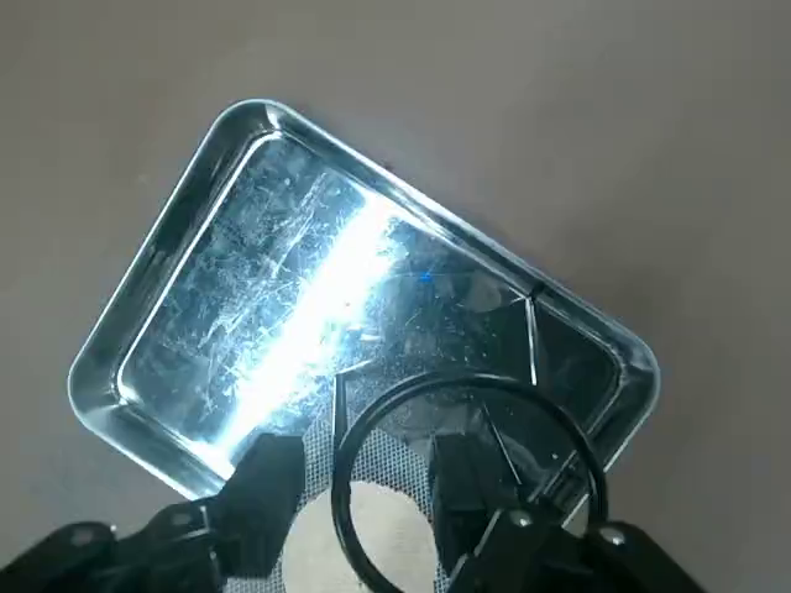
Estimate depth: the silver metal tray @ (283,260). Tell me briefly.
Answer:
The silver metal tray @ (283,260) sits about 26.6 centimetres away.
